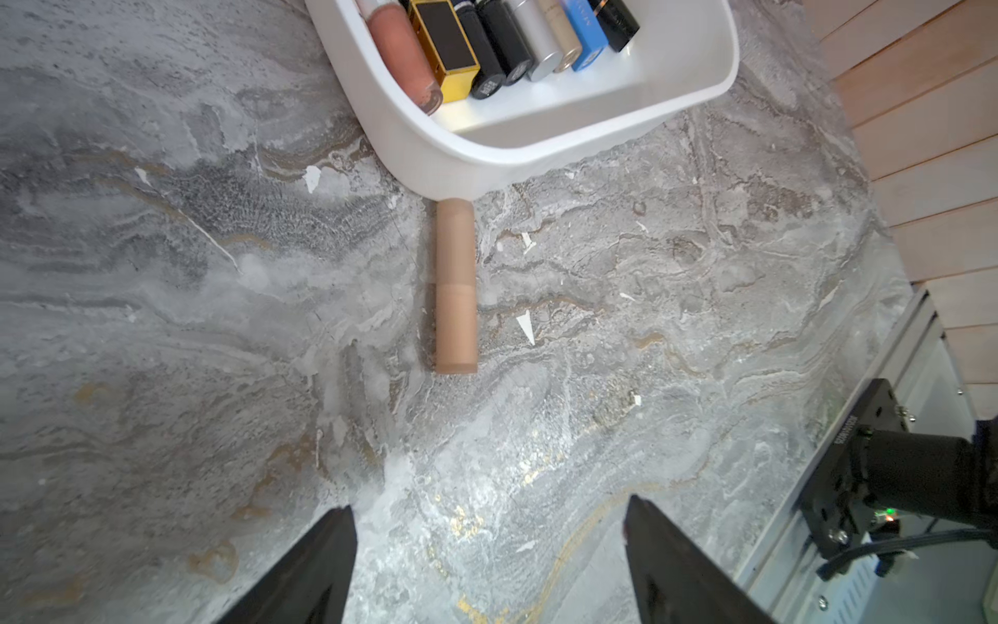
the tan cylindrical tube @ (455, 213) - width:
2 cm.
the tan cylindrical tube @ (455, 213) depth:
17 cm.
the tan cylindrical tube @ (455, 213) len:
8 cm.
